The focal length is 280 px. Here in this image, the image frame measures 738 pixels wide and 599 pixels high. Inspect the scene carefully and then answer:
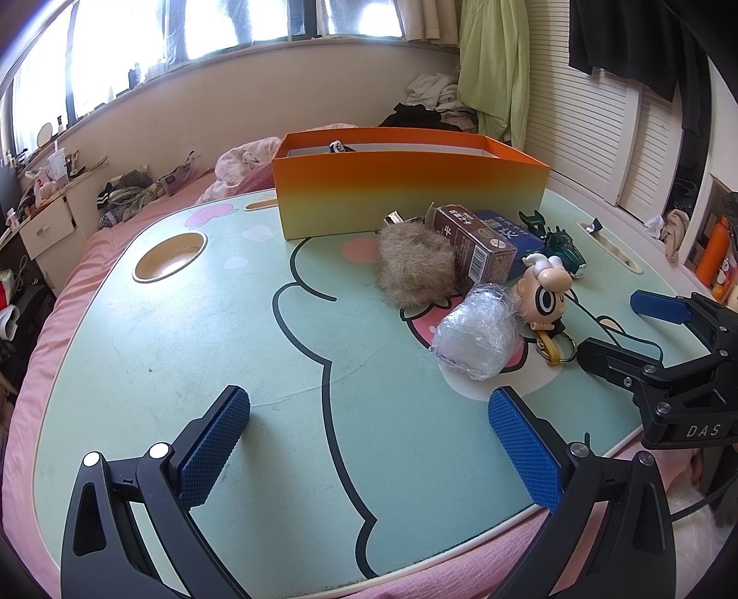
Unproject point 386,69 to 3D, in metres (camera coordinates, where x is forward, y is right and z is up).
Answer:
(0.992, 0.092, 1.133)

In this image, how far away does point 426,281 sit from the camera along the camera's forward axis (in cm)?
14.2

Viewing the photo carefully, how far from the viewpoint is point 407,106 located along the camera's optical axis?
3.326ft

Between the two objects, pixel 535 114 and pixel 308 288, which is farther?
pixel 535 114

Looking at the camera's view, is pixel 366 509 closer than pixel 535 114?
Yes

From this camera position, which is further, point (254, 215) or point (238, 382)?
point (254, 215)

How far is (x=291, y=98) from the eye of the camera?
0.991m

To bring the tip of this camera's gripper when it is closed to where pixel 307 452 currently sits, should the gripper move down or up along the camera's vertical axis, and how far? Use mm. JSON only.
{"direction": "down", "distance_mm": 22}

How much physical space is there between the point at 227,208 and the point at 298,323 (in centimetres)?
21.1

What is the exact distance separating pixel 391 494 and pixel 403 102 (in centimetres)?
151.1

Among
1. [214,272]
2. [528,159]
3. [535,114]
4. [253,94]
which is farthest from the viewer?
[253,94]

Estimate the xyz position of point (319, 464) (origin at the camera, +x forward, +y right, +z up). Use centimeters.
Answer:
(9.5, -1.8, -6.0)

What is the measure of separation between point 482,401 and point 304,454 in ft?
0.258

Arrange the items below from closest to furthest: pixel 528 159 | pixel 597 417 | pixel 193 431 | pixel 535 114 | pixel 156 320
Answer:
1. pixel 193 431
2. pixel 597 417
3. pixel 156 320
4. pixel 528 159
5. pixel 535 114

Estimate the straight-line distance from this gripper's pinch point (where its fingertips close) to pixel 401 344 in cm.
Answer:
2.5

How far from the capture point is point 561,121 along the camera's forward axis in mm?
691

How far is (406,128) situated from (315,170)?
0.536 ft

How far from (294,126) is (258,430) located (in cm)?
135.0

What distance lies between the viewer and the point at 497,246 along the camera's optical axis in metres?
0.133

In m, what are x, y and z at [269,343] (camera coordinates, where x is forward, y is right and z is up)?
(0.139, -0.050, -0.019)

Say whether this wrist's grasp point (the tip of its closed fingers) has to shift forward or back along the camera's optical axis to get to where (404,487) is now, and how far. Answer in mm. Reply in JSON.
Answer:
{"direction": "back", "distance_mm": 43}

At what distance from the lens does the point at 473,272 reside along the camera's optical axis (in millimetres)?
147

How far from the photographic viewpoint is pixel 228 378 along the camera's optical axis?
12.3 centimetres

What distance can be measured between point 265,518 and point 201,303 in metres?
0.136

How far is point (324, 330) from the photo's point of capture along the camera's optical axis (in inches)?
5.75

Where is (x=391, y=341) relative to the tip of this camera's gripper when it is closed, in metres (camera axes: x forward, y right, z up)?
(0.010, 0.013, 0.017)

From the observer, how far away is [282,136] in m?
1.095
